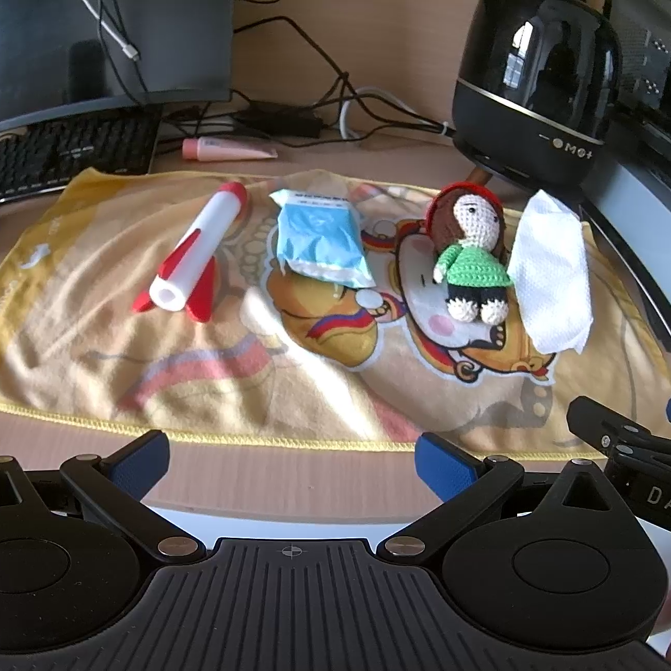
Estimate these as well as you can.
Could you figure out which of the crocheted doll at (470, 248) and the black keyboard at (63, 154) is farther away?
the black keyboard

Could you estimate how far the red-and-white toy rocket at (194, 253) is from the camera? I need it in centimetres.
28.7 centimetres

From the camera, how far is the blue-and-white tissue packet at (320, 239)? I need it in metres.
0.279 metres

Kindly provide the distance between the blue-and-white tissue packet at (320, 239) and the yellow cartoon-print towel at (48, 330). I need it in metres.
0.224 metres

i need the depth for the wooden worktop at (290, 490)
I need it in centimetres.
20.2 centimetres

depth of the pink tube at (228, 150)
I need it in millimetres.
441 millimetres

